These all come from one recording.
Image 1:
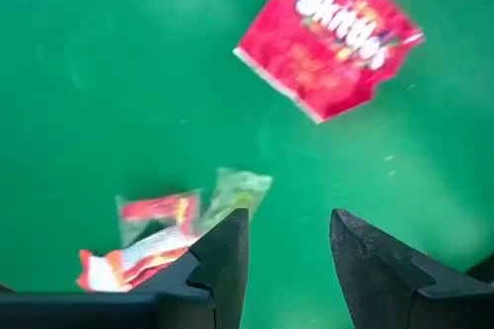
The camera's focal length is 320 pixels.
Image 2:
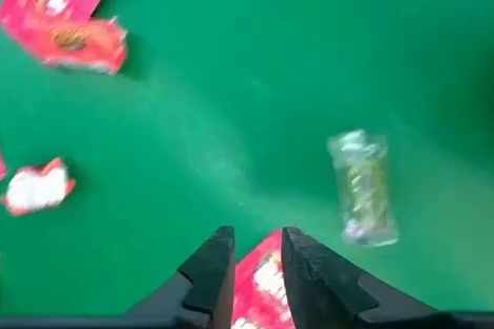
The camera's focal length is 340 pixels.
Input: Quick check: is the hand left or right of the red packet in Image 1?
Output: left
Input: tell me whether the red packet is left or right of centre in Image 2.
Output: left
